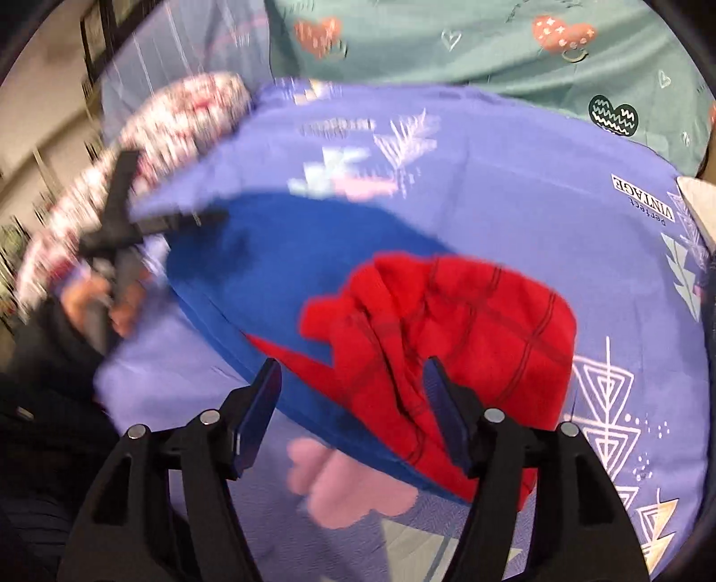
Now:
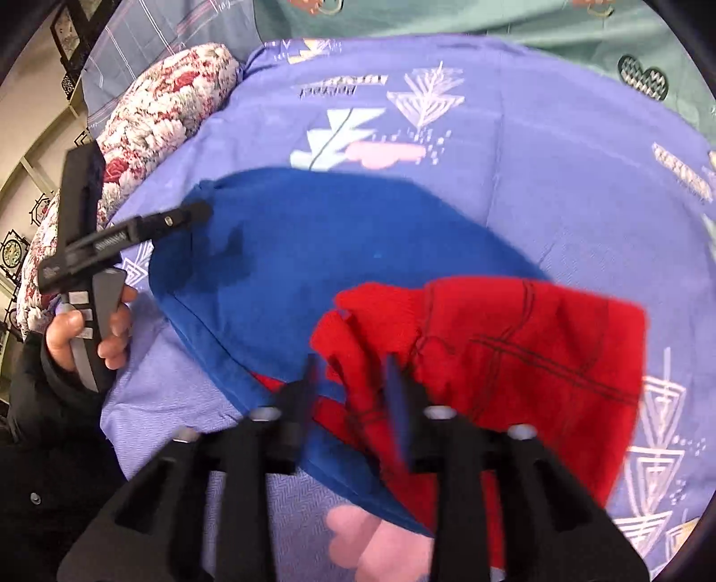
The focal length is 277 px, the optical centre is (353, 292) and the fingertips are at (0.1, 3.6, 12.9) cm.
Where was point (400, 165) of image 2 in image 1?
[375, 196]
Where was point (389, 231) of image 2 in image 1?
[359, 241]
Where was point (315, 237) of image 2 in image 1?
[303, 243]
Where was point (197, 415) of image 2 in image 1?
[192, 372]
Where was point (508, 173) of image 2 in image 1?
[463, 203]
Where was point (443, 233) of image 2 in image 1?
[404, 246]
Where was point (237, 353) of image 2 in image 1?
[237, 322]
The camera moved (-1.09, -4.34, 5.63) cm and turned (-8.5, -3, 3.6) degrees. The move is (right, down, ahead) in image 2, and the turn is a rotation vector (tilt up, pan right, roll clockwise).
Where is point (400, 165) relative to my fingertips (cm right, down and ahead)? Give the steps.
Match in image 1: (375, 196)
Lens distortion: too large to triangulate
Depth ≈ 26.0 cm
Right of the camera ≈ 4.8 cm
Down from the camera ≈ -13.0 cm
Offset = (right, down, depth) - fingertips = (4.8, -13.0, 26.0) - (0.1, 3.6, 12.9) = (4.7, -16.6, 13.1) cm
Would closing now pinch that exact spot? no
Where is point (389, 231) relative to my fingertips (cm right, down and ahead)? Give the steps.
Match in image 1: (359, 241)
Lens distortion: small
With the camera's turn undone = (359, 241) rotated by (8.5, 3, -3.6) degrees = (369, 196)
Parallax in y = 196 - 231 = -35 px
Pixels from centre = 196 - 292 = -96 px
Depth = (focal length · move down - pixels from centre · move ahead) / parallax = (277 · (-4.34) - (-96) · 5.63) / (-35) = (-1202.18 - (-540.48)) / (-35) = -661.7 / (-35) = 18.9 cm
Right of the camera = (x - centre x) · depth / focal length = (389 - 353) · 18.9 / 277 = 2.5 cm
Down from the camera = (y - centre y) · depth / focal length = (231 - 292) · 18.9 / 277 = -4.2 cm
Offset = (right, down, depth) - fingertips = (2.5, -4.2, 18.9) - (0.1, 3.6, 12.9) = (2.4, -7.8, 6.0) cm
Would closing now pinch that exact spot? no
